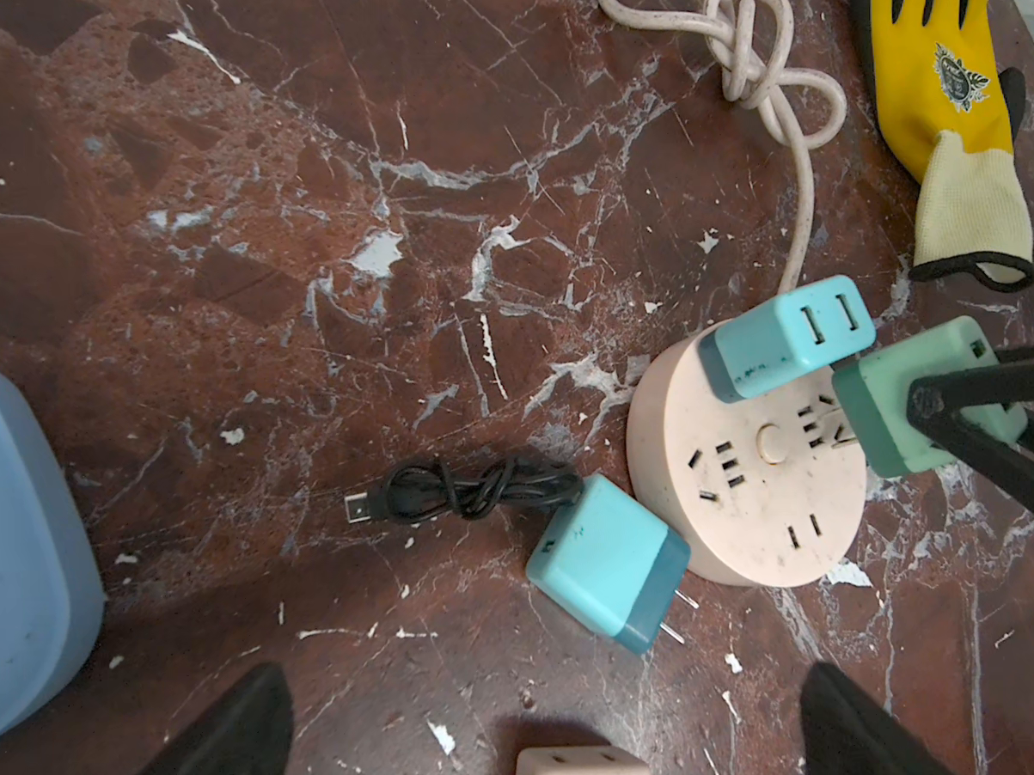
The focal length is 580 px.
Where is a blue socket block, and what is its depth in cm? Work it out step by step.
Location: (609, 558)
Endpoints: (575, 618), (651, 514)
Size in pixels = √((651 − 575)² + (618 − 514)²) = 129 px
Real size ≈ 4.2 cm
Depth = focal length × real size / size in pixels = 580 × 4.2 / 129 = 18.9 cm
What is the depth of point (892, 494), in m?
0.289
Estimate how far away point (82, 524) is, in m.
0.161
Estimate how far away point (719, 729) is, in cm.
22.4
